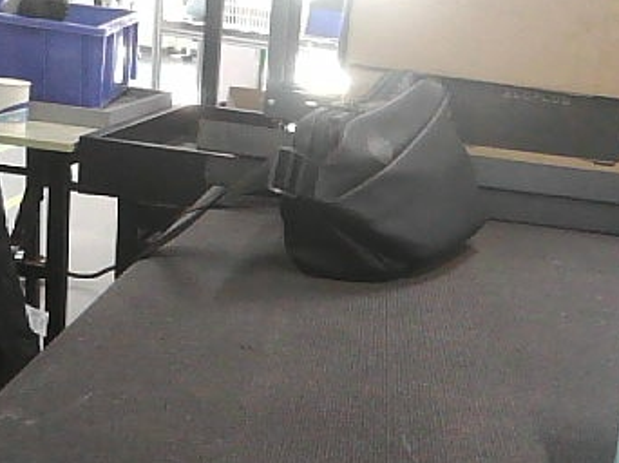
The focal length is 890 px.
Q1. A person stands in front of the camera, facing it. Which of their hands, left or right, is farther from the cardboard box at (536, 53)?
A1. right

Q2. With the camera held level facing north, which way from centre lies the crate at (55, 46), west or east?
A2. west

